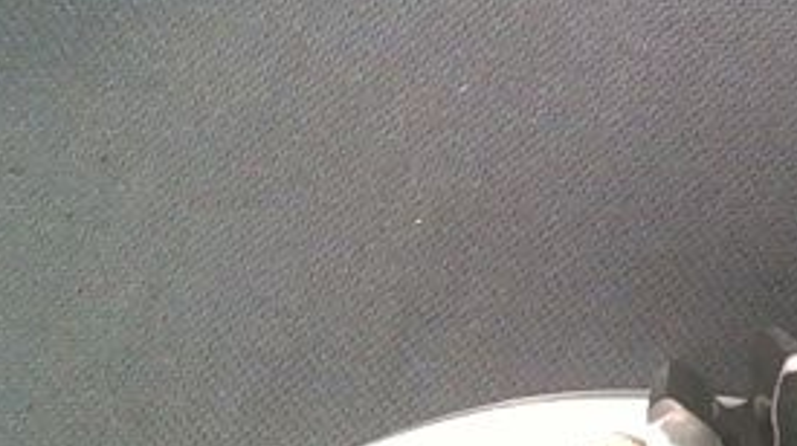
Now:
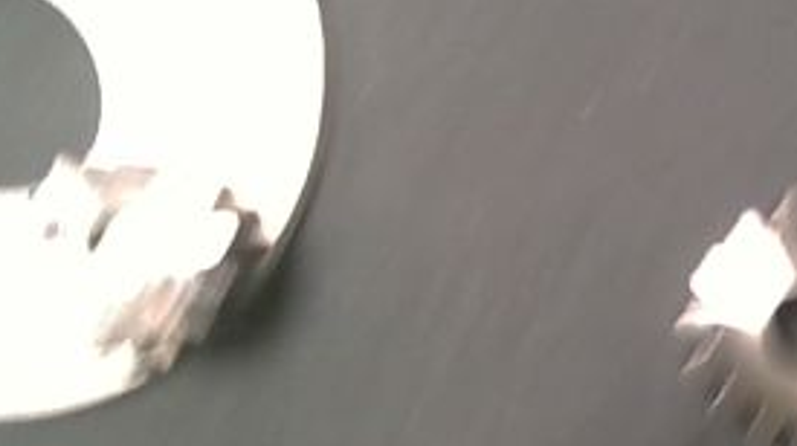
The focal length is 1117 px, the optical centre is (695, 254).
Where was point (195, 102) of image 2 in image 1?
out of view
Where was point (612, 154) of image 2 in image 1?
out of view
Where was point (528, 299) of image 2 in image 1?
out of view
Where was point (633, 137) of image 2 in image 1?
out of view
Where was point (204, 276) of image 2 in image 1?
out of view
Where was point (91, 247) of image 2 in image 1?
out of view
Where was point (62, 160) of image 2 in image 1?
out of view
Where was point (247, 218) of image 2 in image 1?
out of view
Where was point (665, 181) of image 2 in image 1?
out of view
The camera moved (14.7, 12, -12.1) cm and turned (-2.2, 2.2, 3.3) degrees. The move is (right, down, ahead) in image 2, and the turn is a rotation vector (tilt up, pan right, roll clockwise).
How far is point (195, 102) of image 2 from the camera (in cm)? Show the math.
Match in image 1: out of view, so can't triangulate
Depth by eye ≈ 23.9 cm
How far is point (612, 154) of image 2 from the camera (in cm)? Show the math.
Match in image 1: out of view, so can't triangulate
Depth by eye ≈ 24.8 cm
